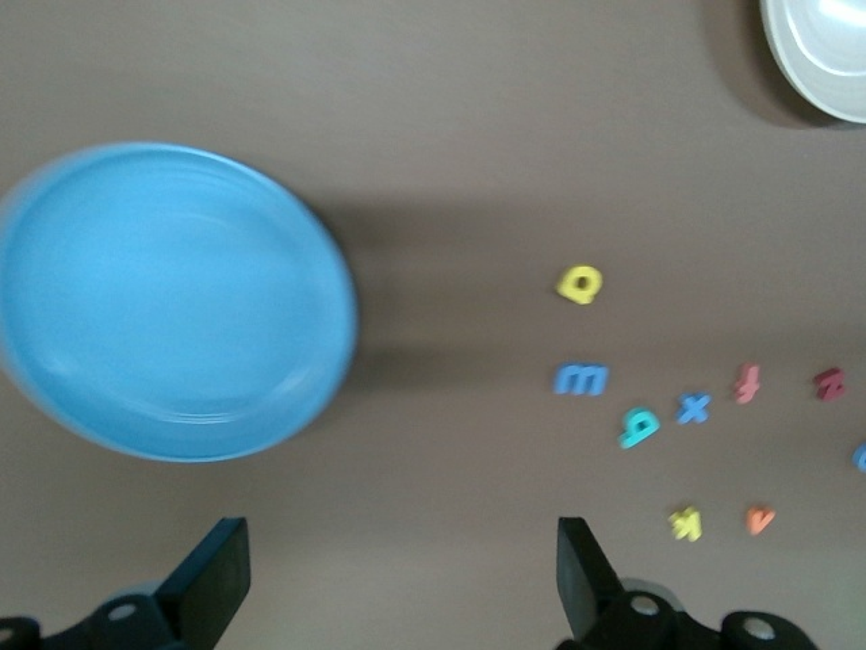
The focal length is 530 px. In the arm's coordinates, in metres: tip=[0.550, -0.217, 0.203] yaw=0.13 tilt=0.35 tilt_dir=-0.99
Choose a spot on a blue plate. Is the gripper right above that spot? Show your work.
Blue plate: at (169, 299)
Where the gripper would land: (372, 306)
Offset right in the image ≈ -0.122 m
Offset up in the image ≈ 0.017 m
Image right, in the arm's axes = (cos(yaw), sin(yaw)) = (cos(0.13), sin(0.13)) = (0.992, 0.130)
Image up, in the arm's axes = (-sin(yaw), cos(yaw)) = (-0.130, 0.992)
Move = offset right * image right + offset up * image up = -0.122 * (0.992, 0.130) + 0.017 * (-0.130, 0.992) = (-0.123, 0.001) m
Goal = tip + move = (0.550, -0.217) + (-0.123, 0.001) = (0.427, -0.216) m
Distance to move = sqrt((-0.123)^2 + 0.001^2) = 0.123 m
Lined up (within 0.02 m)? 0.123 >= 0.02, so no
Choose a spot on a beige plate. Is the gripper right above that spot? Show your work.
Beige plate: at (819, 56)
Where the gripper would land: (372, 306)
Offset right in the image ≈ 0.287 m
Offset up in the image ≈ 0.147 m
Image right, in the arm's axes = (cos(yaw), sin(yaw)) = (cos(0.13), sin(0.13)) = (0.992, 0.130)
Image up, in the arm's axes = (-sin(yaw), cos(yaw)) = (-0.130, 0.992)
Move = offset right * image right + offset up * image up = 0.287 * (0.992, 0.130) + 0.147 * (-0.130, 0.992) = (0.266, 0.183) m
Goal = tip + move = (0.550, -0.217) + (0.266, 0.183) = (0.816, -0.034) m
Distance to move = sqrt(0.266^2 + 0.183^2) = 0.323 m
Lined up (within 0.02 m)? 0.323 >= 0.02, so no
